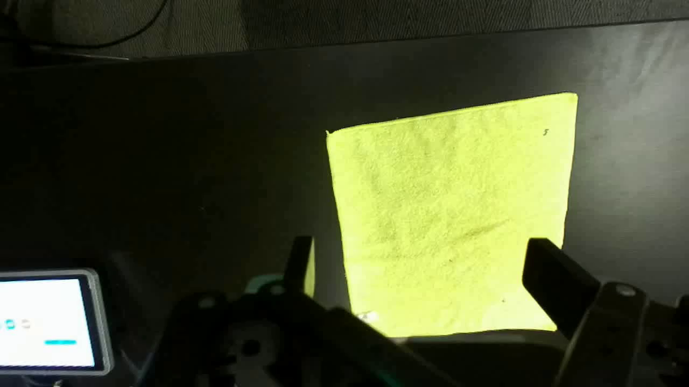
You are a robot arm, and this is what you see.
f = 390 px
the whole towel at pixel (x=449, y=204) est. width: 31.9 cm
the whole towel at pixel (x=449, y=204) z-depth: 55.8 cm
